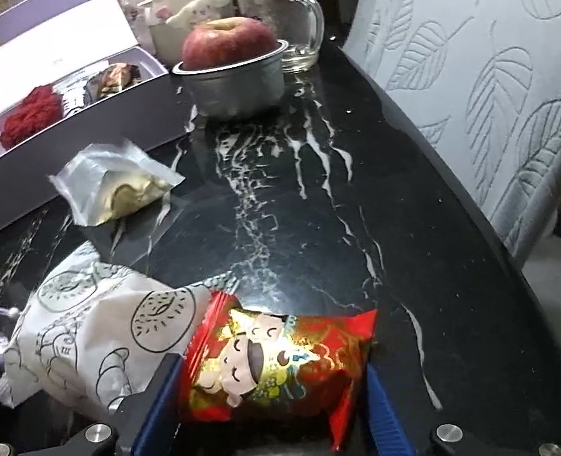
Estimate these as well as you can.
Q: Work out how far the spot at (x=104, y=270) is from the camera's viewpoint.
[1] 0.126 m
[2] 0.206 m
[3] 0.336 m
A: [1]
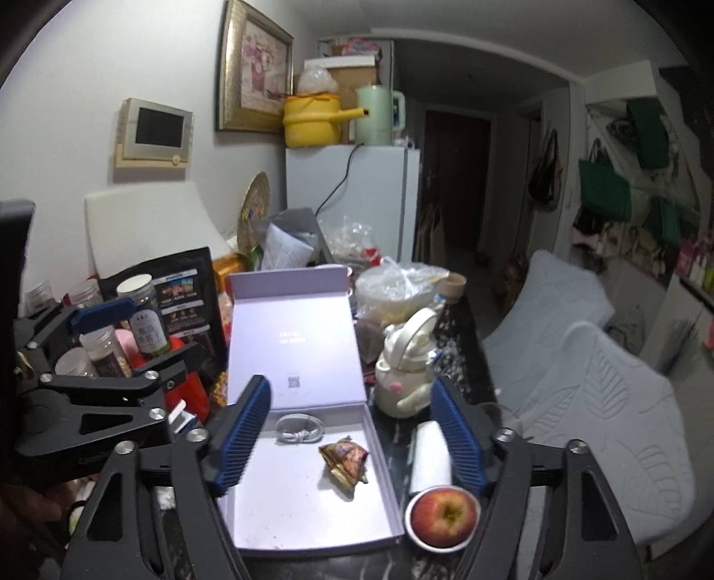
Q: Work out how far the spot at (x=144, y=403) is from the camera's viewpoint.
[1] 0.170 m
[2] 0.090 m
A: [2]
